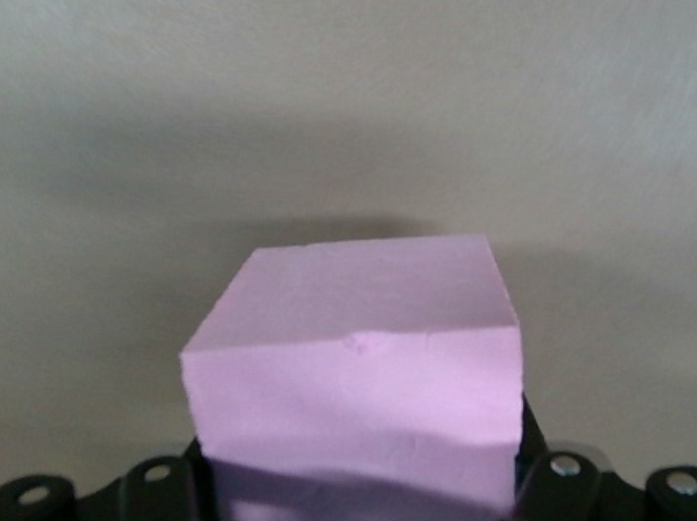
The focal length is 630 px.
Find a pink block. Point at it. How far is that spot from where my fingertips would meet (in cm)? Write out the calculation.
Where the fingertips would meet: at (378, 401), depth ≈ 16.4 cm
Pink block: at (353, 369), depth ≈ 11.3 cm
Forward = object depth - fingertip depth = 11.3 - 16.4 = -5.1 cm
Right of the fingertips ≈ -0.1 cm
Down from the fingertips ≈ -2.4 cm
Straight-line distance = √(forward² + right² + down²) = √((-5.1)² + (-0.1)² + (-2.4)²) = 5.6 cm
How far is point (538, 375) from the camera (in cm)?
21.5
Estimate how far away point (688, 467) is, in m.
0.108
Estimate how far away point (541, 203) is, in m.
0.210
